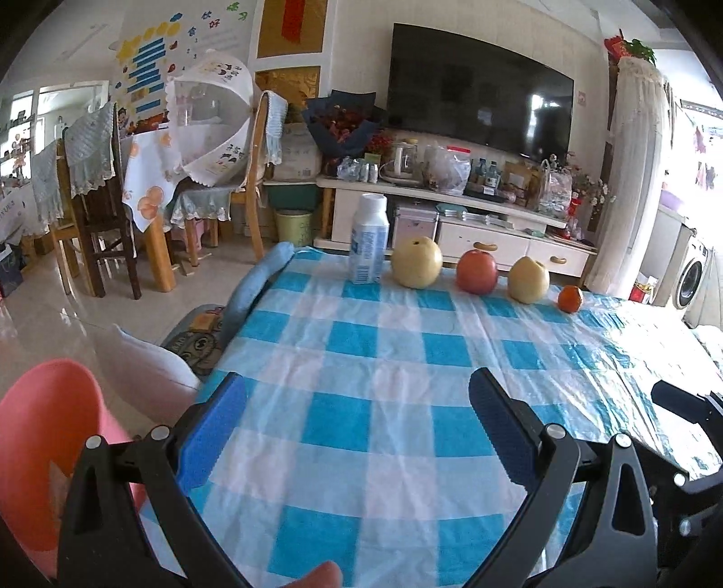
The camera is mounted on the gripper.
Prompt: What distance is point column 554, row 236 from the camera at?
A: 135 cm B: 261 cm
Response: A

Prompt: Does point column 295, row 181 lie farther from the camera than point column 400, row 324?
A: No B: Yes
Response: B

Prompt: Tell me if point column 539, row 166 is farther away than point column 223, row 324.
A: No B: Yes
Response: B

